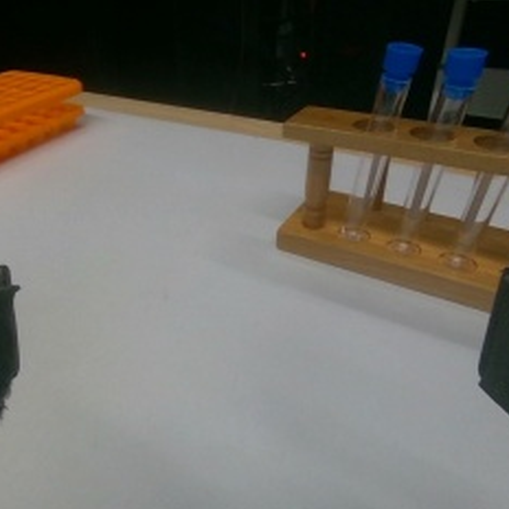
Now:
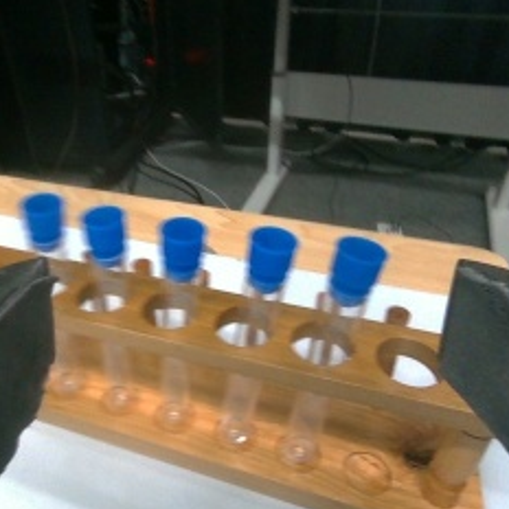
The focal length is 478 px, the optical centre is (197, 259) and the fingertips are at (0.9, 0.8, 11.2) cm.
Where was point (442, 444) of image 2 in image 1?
out of view
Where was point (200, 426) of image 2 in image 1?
[483, 271]
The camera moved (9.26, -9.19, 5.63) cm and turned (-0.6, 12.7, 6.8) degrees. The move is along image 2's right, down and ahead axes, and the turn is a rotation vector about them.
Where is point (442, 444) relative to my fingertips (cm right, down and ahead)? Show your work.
Same point in image 1: out of view, so can't triangulate
Estimated depth ≈ 18.4 cm
Right of the camera = (x − centre x) × depth ÷ focal length = (442 − 197) × 18.4 ÷ 478 = 9.4 cm
Down from the camera = (y − centre y) × depth ÷ focal length = (444 − 259) × 18.4 ÷ 478 = 7.1 cm
Offset = (right, down, depth) − fingertips = (9.4, 7.1, 18.4) − (0.9, 0.8, 11.2) = (8.5, 6.3, 7.2) cm
Would the fingertips close on that exact spot? no
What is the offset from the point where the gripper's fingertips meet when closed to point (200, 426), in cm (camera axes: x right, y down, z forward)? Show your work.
Same point in image 1: (483, 271)
Lens distortion: small
With the camera's turn undone = (483, 271) rotated by (0.6, -12.7, -6.8) degrees = (354, 240)
Disparity in y = 240 − 426 = -186 px
Pixels from centre = 240 − 259 = -19 px
Depth = (focal length × move down − pixels from centre × move ahead) ÷ disparity = (478 × (-9.19) − (-19) × 5.63) ÷ (-186) = (-4392.82 − (-106.97)) ÷ (-186) = -4285.85 ÷ (-186) = 23.0 cm
Right of the camera = (x − centre x) × depth ÷ focal length = (200 − 197) × 23.0 ÷ 478 = 0.1 cm
Down from the camera = (y − centre y) × depth ÷ focal length = (426 − 259) × 23.0 ÷ 478 = 8.0 cm
Offset = (right, down, depth) − fingertips = (0.1, 8.0, 23.0) − (0.9, 0.8, 11.2) = (-0.8, 7.2, 11.8) cm
Would the fingertips close on that exact spot? no
